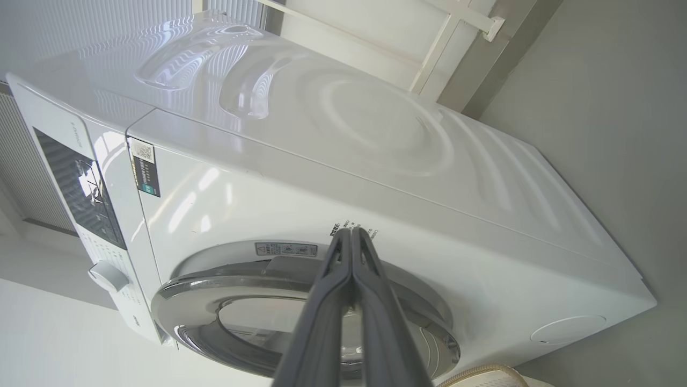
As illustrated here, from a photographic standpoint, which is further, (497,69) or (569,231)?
(497,69)

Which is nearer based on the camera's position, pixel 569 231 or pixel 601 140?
pixel 569 231

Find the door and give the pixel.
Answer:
[225,279]

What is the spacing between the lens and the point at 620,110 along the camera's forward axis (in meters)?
0.507

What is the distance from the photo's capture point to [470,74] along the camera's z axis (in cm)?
90.9

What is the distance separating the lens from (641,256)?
397mm

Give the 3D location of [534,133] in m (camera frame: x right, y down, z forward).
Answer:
(0.506, -0.156, 0.694)

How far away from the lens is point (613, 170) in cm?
48.5

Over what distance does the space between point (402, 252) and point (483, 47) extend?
36.29 inches

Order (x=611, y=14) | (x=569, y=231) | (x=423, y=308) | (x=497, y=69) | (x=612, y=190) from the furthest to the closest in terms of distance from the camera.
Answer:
(x=497, y=69) > (x=611, y=14) > (x=612, y=190) > (x=569, y=231) > (x=423, y=308)

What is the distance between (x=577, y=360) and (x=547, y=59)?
0.734 m

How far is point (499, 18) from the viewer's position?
2.742 ft

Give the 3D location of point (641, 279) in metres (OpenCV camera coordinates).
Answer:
(0.444, 0.129, 0.374)

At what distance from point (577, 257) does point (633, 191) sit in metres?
0.234

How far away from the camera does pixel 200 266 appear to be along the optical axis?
0.320 meters

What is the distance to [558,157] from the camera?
0.606 metres

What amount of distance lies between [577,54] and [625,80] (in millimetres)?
172

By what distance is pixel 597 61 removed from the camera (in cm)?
58.1
